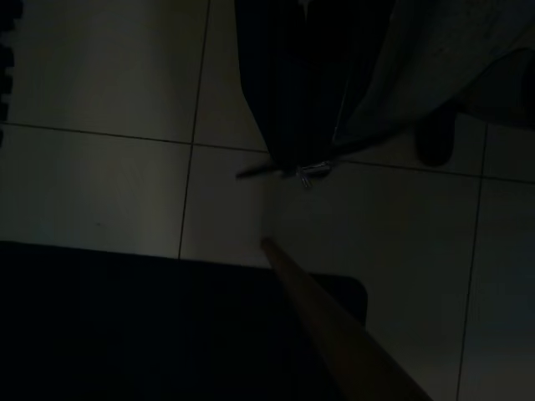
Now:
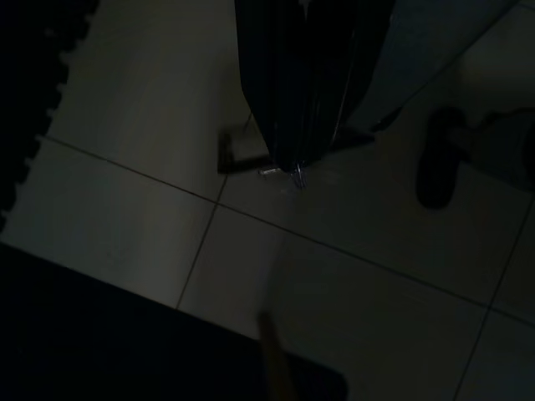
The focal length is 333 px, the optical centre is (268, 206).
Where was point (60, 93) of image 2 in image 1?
[10, 78]
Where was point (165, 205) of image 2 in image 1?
[141, 159]
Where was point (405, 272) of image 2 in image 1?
[395, 163]
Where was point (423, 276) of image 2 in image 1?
[413, 162]
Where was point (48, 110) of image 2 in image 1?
[3, 96]
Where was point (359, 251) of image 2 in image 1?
[345, 154]
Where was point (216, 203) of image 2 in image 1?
[191, 144]
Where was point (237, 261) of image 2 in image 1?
[227, 197]
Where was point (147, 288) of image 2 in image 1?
[145, 247]
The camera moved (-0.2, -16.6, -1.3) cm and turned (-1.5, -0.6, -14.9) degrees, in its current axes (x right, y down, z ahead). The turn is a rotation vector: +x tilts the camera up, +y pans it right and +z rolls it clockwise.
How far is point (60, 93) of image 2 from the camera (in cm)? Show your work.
In image 1: (10, 78)
Lens distortion: small
Corrected for the turn = (10, 78) rotated by (1.5, 0.6, 14.9) degrees = (55, 7)
Disparity in y = 7 - 93 = -86 px
Pixels from centre = 7 - 206 = -199 px
Depth = (focal length * move down - pixels from centre * move ahead) / disparity = (333 * (-16.6) - (-199) * (-1.3)) / (-86) = (-5527.8 - 258.7) / (-86) = -5786.5 / (-86) = 67.3 cm
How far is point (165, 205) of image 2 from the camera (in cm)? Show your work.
In image 1: (141, 159)
Lens distortion: small
Corrected for the turn = (141, 159) rotated by (1.5, 0.6, 14.9) degrees = (162, 120)
Disparity in y = 120 - 205 = -85 px
Pixels from centre = 120 - 206 = -86 px
Depth = (focal length * move down - pixels from centre * move ahead) / disparity = (333 * (-16.6) - (-86) * (-1.3)) / (-85) = (-5527.8 - 111.8) / (-85) = -5639.6 / (-85) = 66.3 cm
